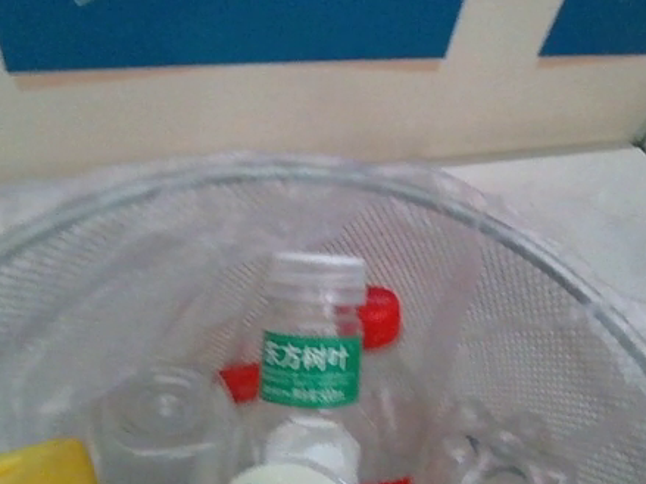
Input: Where in the image do you see the green-labelled bottle, and how far from the camera (in mm)?
Output: <311, 349>, 228 mm
Input: Where in the image can you see the bin?
Output: <586, 327>
